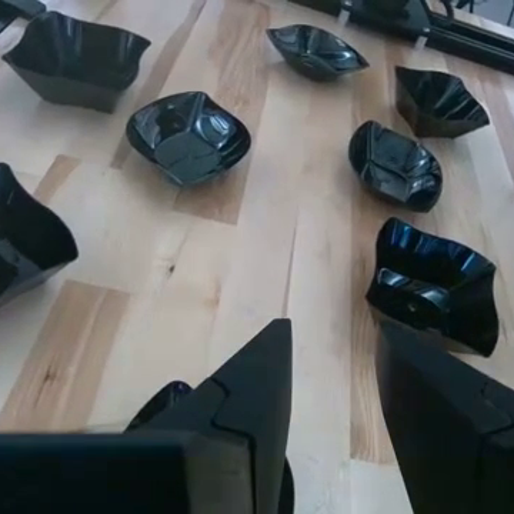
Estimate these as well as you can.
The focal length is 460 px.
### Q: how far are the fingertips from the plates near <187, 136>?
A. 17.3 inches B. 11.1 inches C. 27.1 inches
B. 11.1 inches

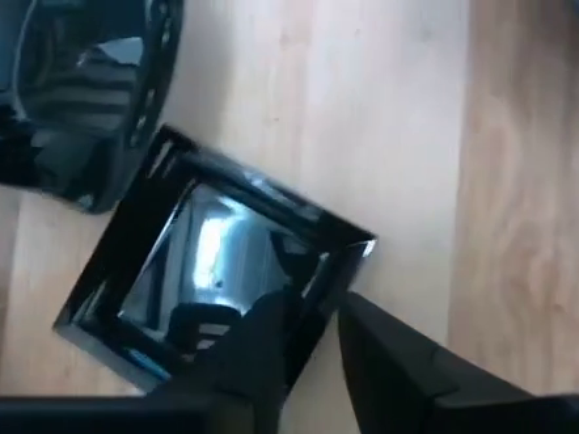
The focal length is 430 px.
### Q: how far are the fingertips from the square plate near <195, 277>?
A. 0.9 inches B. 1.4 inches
B. 1.4 inches

